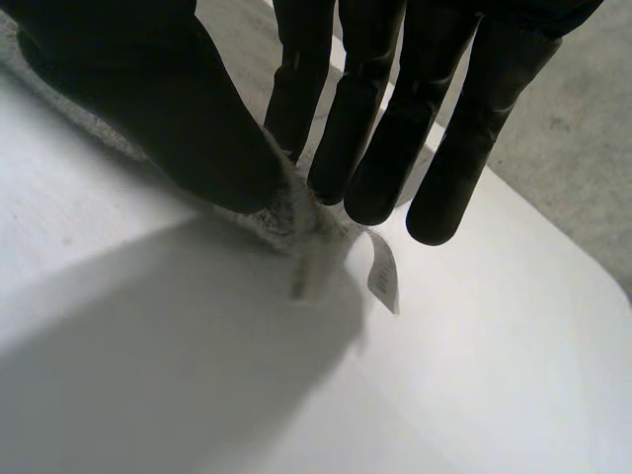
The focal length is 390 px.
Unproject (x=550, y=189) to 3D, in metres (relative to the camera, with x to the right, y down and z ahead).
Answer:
(0.362, -0.068, 0.588)

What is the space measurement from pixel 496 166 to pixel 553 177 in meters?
0.082

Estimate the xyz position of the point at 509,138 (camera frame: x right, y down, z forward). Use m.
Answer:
(0.301, -0.146, 0.592)

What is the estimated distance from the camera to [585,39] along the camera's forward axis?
512 millimetres

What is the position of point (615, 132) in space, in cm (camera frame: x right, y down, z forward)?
(41.7, -13.9, 53.0)

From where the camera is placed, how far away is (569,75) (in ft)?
1.748

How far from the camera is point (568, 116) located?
1.798 ft

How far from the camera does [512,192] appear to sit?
588 mm

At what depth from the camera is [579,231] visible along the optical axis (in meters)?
0.588

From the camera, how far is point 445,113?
2.021 feet

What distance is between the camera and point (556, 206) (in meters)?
0.591

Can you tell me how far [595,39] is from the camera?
50.8 centimetres

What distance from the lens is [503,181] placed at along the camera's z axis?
0.598 meters
